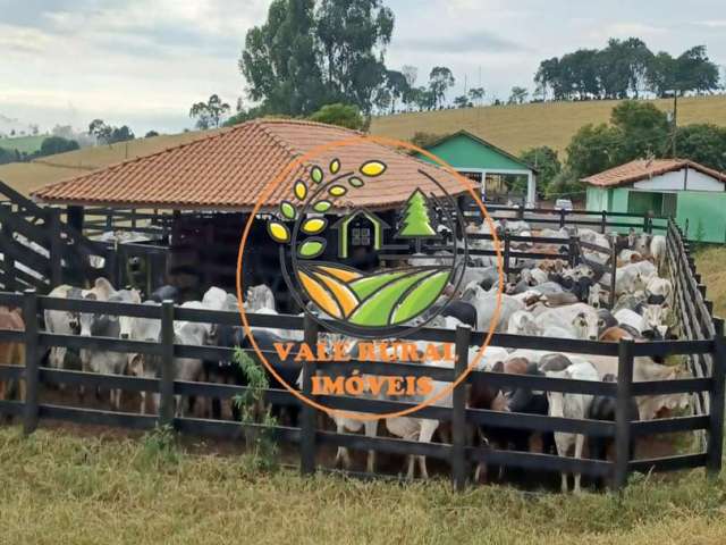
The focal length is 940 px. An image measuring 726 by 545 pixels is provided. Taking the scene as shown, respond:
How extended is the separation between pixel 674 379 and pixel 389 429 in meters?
2.05

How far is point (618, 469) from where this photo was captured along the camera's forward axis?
6.27 meters

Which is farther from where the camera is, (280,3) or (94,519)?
(280,3)

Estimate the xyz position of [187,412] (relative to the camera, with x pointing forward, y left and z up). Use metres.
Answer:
(8.23, 1.53, -1.22)

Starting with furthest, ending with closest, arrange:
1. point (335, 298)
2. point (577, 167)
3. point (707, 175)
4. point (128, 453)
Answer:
point (577, 167)
point (707, 175)
point (335, 298)
point (128, 453)

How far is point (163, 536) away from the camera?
5.71 m

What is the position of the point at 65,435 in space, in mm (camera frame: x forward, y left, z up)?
(7418, 2347, -1283)

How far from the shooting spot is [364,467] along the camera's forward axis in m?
7.14

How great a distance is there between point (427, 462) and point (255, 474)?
1301mm

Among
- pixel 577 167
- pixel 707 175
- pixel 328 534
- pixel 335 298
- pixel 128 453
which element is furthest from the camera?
pixel 577 167

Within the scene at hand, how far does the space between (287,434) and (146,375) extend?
75.0 inches

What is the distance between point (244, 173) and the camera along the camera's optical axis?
48.1 ft

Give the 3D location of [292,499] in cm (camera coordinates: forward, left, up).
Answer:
(626, 47, -150)

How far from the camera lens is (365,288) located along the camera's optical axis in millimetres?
9180

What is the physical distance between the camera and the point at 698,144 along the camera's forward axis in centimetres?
4456

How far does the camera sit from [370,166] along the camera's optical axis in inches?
601

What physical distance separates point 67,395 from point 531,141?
71.6m

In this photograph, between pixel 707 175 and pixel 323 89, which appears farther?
pixel 323 89

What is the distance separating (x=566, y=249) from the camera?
58.1ft

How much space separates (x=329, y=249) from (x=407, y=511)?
7.09 meters

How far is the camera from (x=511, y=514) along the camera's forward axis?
6.13 metres

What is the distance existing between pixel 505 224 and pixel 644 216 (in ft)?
11.9

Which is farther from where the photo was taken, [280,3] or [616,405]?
[280,3]
